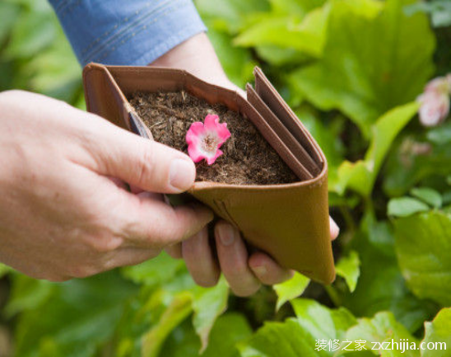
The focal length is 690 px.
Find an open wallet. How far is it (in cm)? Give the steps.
Position in the image: (241, 204)
Edge pixels: (90, 63), (332, 256)
Apparent size = sqrt((332 - 90)**2 + (256 - 63)**2) = 310 px
Actual size ~ 15.0 cm
Depth = focal length * actual size / apparent size = 690 * 15.0 / 310 = 33.4 cm
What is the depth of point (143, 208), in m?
0.348
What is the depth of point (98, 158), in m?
0.330
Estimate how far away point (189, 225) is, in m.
0.361
